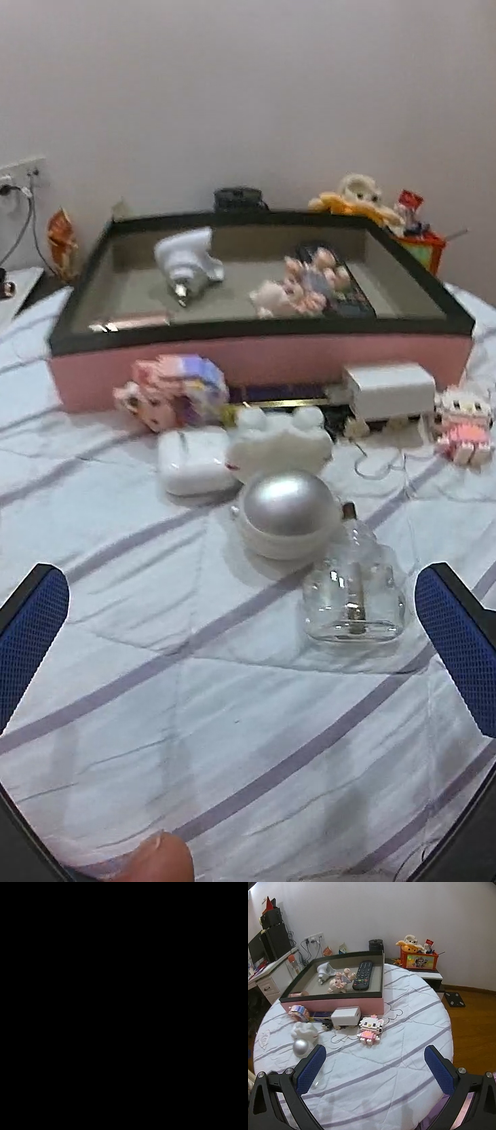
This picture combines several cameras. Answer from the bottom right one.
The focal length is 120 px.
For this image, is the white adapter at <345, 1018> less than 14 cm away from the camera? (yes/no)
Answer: no
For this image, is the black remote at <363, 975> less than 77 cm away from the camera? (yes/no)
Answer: yes
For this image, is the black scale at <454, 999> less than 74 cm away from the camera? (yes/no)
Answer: no
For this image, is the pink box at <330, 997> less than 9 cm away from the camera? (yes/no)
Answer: no
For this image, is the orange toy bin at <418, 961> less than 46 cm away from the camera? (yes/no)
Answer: no
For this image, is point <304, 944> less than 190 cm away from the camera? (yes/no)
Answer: yes
